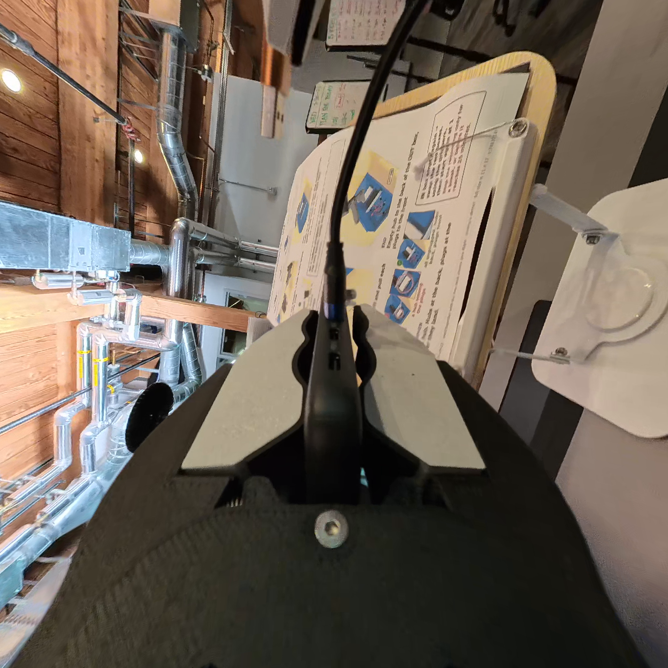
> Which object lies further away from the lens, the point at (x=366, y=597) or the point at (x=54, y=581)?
the point at (x=54, y=581)
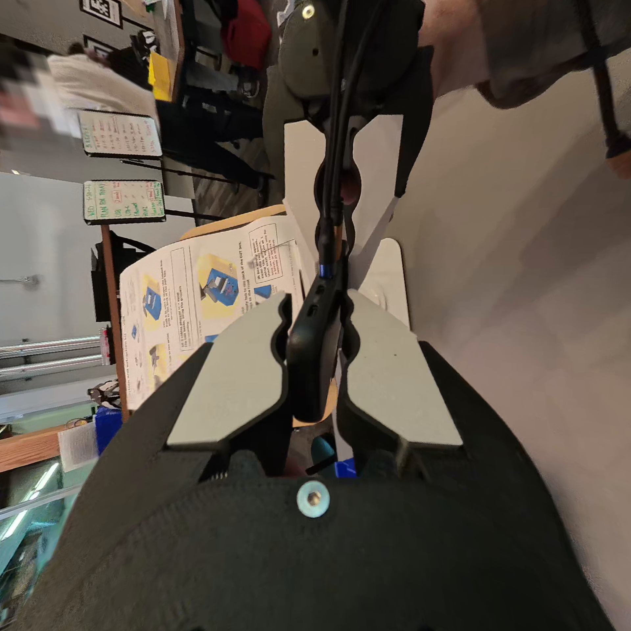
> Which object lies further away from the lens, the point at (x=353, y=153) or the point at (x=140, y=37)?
the point at (x=140, y=37)
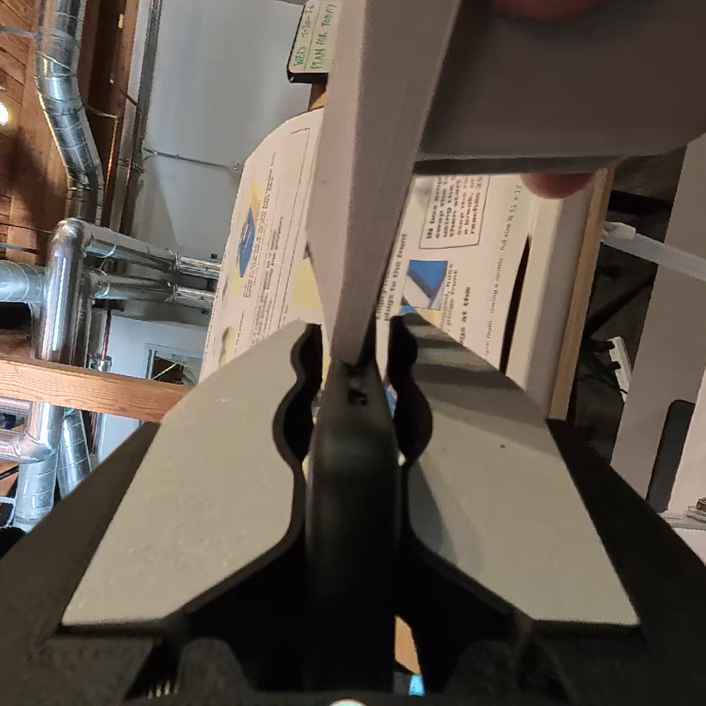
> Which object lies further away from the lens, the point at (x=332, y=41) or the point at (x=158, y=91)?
the point at (x=158, y=91)
